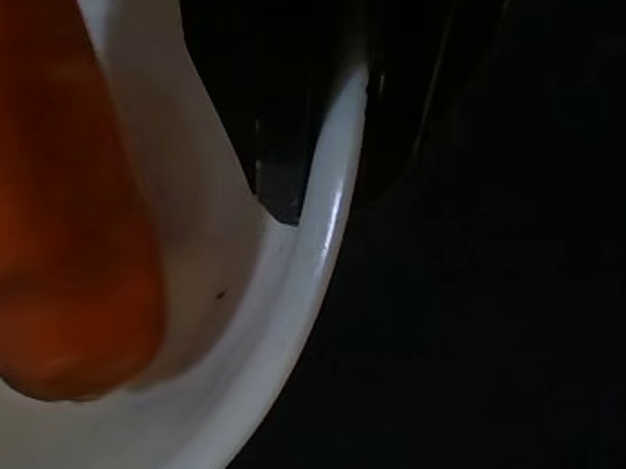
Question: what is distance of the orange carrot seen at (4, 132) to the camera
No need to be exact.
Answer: Estimated at 10 cm.

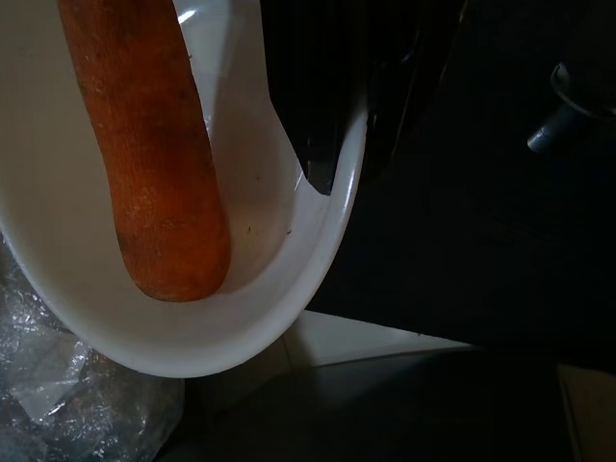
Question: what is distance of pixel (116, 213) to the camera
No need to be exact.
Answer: Estimated at 11 cm.

